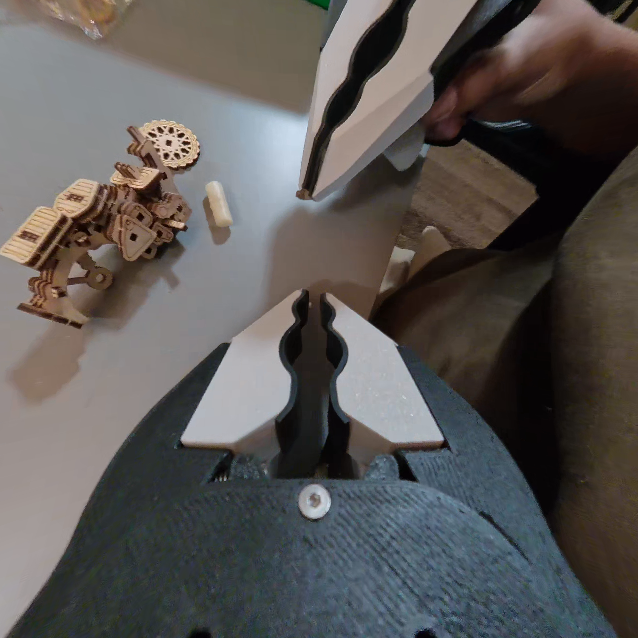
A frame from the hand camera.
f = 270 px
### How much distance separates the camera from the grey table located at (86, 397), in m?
The estimated depth of the grey table located at (86, 397) from the camera is 0.121 metres.

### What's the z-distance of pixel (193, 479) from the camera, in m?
The depth at pixel (193, 479) is 0.057 metres.

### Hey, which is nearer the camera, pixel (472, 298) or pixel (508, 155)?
Between pixel (472, 298) and pixel (508, 155), the lens is nearest to pixel (472, 298).

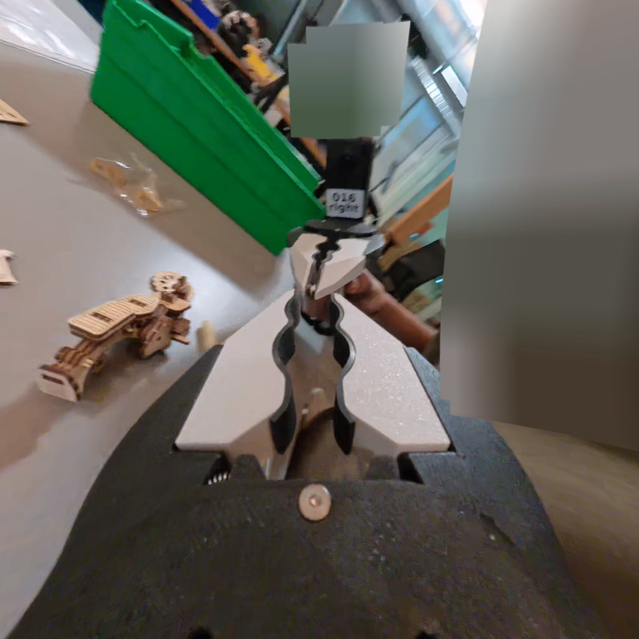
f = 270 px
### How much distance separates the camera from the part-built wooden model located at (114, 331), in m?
The estimated depth of the part-built wooden model located at (114, 331) from the camera is 0.127 metres.

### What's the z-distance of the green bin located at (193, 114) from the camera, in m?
The depth at the green bin located at (193, 114) is 0.296 metres.

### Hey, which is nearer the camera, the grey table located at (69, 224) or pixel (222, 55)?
Between the grey table located at (69, 224) and pixel (222, 55), the lens is nearest to the grey table located at (69, 224).

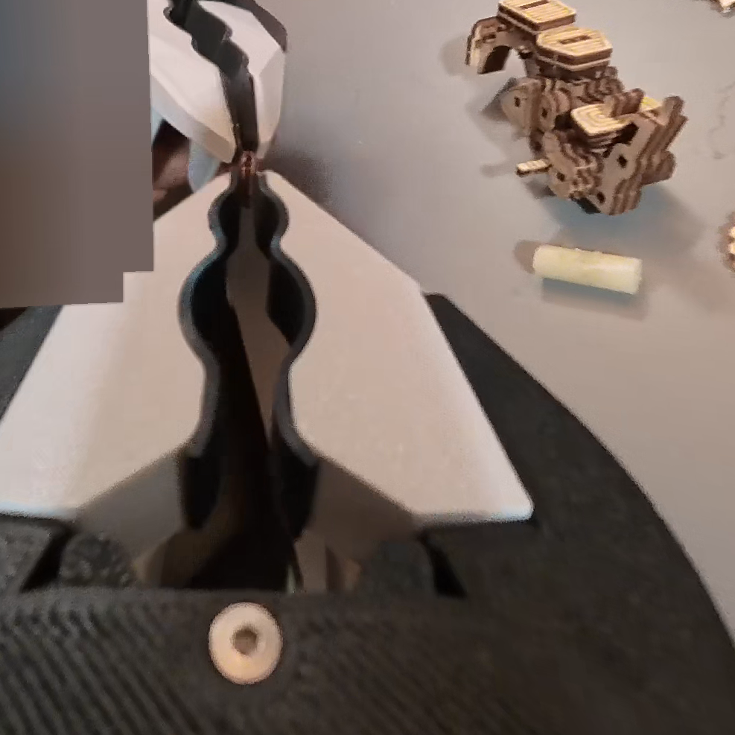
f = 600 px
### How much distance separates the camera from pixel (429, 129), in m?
The estimated depth of pixel (429, 129) from the camera is 0.232 metres.

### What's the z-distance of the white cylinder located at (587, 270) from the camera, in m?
The depth at the white cylinder located at (587, 270) is 0.177 metres.

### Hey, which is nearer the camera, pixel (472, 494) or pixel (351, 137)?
Between pixel (472, 494) and pixel (351, 137), the lens is nearest to pixel (472, 494).

